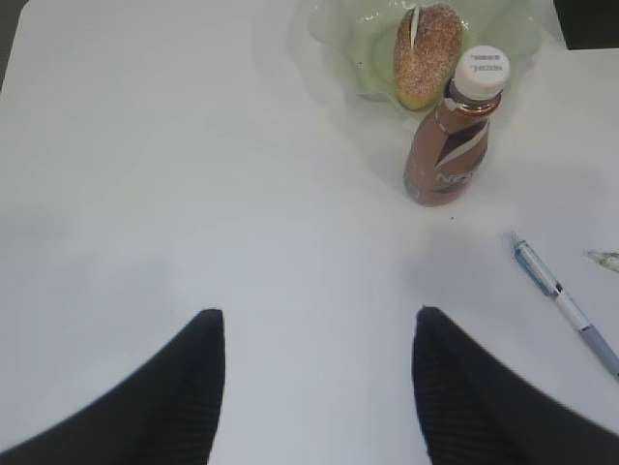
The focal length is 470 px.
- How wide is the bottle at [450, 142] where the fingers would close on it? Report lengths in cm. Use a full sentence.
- The breadth of the bottle at [450, 142] is about 4.8 centimeters.
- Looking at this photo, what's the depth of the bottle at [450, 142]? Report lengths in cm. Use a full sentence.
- The distance from the camera to the bottle at [450, 142] is 34.8 centimeters.
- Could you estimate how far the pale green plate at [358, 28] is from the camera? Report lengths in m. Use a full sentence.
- The z-distance from the camera to the pale green plate at [358, 28] is 0.513 meters.
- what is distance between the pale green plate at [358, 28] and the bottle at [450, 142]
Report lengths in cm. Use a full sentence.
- The distance separating the pale green plate at [358, 28] and the bottle at [450, 142] is roughly 22.8 centimeters.
